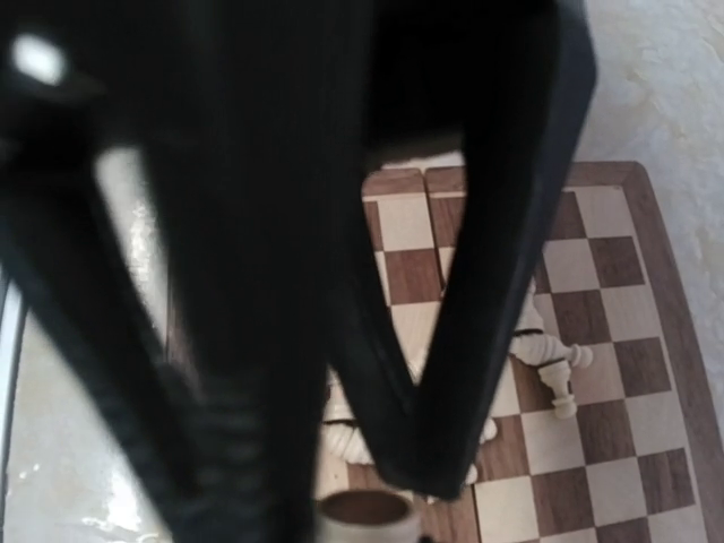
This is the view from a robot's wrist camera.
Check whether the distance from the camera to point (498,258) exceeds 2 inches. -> yes
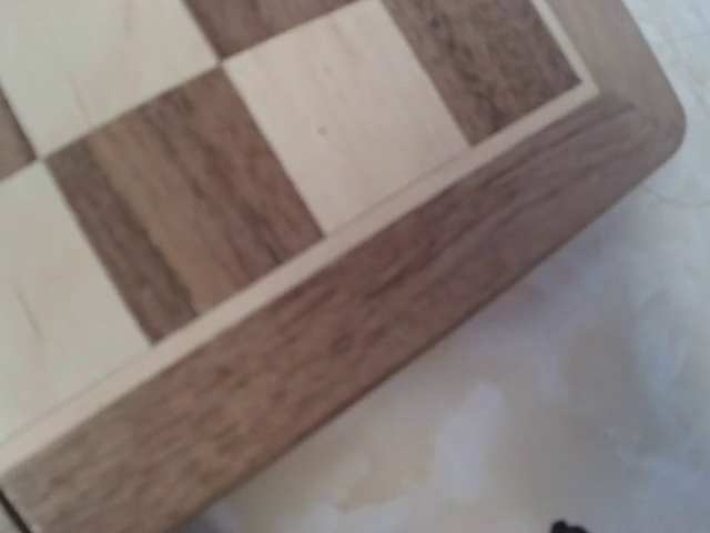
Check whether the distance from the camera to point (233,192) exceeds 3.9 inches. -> no
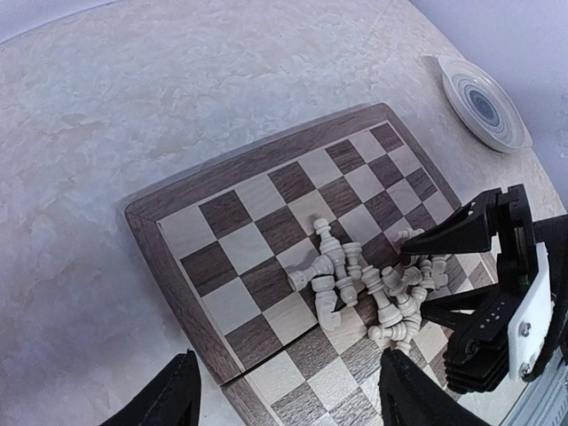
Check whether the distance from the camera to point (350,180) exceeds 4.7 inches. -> yes
